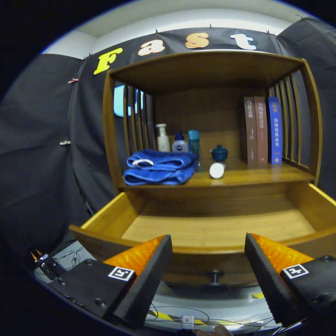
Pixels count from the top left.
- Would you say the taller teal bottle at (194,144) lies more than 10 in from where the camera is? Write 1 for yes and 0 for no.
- 1
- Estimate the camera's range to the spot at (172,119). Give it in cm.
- It's roughly 67.1 cm from the lens.
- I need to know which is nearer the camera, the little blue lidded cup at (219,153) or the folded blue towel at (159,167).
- The folded blue towel is closest.
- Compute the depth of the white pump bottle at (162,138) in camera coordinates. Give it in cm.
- I'd say 57.3 cm.
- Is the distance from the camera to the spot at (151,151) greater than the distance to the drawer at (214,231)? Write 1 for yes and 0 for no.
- 1
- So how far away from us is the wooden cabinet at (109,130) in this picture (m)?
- 0.386 m or so.
